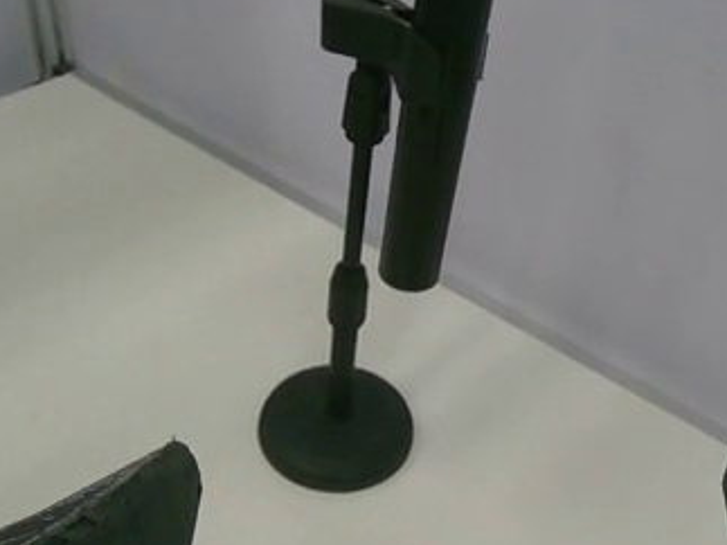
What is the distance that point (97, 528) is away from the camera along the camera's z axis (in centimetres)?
11.3

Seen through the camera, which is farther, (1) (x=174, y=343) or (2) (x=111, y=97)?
(2) (x=111, y=97)

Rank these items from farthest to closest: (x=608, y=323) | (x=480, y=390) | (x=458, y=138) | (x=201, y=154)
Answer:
(x=201, y=154) > (x=608, y=323) > (x=480, y=390) > (x=458, y=138)

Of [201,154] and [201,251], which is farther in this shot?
[201,154]

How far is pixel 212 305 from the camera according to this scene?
28.81 inches

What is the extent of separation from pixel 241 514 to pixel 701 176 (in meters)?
0.395

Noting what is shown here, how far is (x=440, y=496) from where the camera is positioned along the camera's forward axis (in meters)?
0.596

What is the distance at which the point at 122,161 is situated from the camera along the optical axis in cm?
87.7

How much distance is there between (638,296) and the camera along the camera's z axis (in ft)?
2.277

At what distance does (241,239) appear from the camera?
2.630 ft

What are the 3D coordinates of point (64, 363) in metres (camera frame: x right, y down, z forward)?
(-0.214, 0.068, 0.669)

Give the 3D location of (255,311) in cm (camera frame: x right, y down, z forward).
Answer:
(-8.4, 3.3, 72.9)

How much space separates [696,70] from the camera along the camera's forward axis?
587 millimetres

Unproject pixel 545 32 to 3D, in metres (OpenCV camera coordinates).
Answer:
(0.135, -0.175, 0.650)

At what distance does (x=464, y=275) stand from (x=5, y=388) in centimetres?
38.3

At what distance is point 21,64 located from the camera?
3.386 feet

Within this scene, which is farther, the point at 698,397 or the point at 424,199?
the point at 698,397

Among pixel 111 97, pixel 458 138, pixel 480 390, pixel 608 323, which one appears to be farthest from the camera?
pixel 111 97

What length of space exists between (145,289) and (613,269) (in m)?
0.378

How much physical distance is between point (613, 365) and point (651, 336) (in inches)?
1.79

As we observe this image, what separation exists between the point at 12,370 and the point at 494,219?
39.0 centimetres

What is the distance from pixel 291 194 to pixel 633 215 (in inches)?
13.99

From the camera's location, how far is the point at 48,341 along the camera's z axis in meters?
0.686
